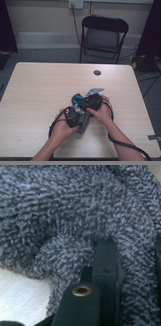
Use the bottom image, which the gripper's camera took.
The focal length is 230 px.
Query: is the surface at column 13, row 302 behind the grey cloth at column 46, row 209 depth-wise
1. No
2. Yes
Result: 2. Yes
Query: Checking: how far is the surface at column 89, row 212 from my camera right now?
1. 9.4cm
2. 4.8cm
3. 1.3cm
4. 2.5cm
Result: 1. 9.4cm
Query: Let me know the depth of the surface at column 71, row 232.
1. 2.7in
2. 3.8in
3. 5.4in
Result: 2. 3.8in
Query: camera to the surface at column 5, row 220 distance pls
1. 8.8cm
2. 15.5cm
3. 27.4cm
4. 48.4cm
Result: 1. 8.8cm
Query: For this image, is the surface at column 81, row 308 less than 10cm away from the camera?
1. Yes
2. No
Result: 1. Yes
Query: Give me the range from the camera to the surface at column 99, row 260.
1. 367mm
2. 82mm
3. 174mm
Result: 2. 82mm
